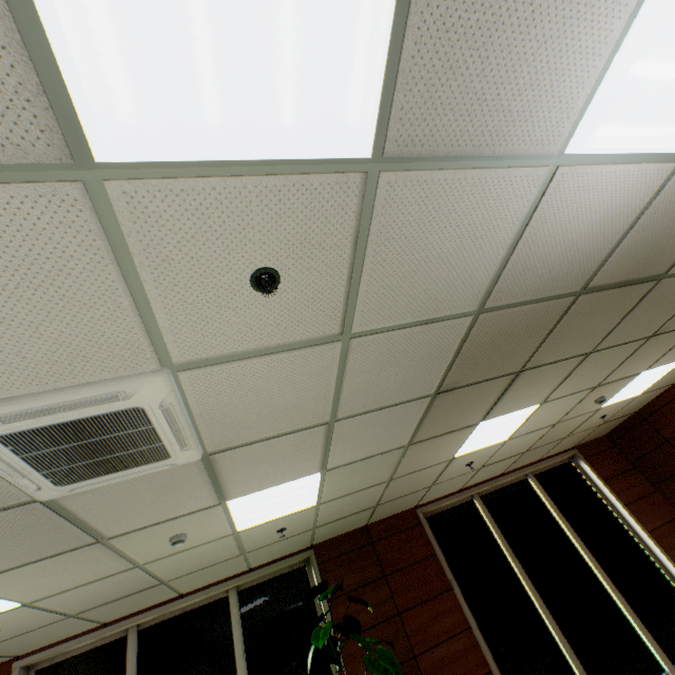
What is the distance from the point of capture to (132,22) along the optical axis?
34.5 inches

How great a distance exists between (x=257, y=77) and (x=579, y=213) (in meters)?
1.94

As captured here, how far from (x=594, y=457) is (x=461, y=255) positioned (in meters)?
7.90

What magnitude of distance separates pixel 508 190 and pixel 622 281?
1.87m

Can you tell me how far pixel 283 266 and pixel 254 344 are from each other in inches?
20.2

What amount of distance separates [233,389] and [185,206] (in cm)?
116

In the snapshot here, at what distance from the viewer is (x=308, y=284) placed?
5.53ft

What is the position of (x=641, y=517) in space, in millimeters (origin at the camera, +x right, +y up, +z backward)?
(5878, -3474, -6520)

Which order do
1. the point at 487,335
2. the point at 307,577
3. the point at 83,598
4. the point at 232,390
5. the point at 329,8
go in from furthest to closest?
the point at 307,577 > the point at 83,598 > the point at 487,335 > the point at 232,390 > the point at 329,8

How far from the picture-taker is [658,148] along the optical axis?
185cm

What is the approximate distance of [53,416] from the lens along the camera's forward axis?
165 centimetres

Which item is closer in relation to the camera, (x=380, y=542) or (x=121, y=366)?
(x=121, y=366)

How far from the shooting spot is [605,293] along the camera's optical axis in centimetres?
285

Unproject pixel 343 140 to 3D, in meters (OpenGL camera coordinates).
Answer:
(0.02, 0.73, -1.26)

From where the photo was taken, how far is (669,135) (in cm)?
181

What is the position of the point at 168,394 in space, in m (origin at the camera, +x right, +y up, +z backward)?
(-0.93, -0.31, -1.85)

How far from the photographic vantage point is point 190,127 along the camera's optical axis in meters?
1.07

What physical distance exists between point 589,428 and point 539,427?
7.66 feet

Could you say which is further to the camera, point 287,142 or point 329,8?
point 287,142

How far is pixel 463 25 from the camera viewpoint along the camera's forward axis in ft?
3.71

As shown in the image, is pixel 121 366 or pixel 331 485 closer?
pixel 121 366

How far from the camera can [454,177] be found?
5.04ft

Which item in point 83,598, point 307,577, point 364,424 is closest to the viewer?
point 364,424
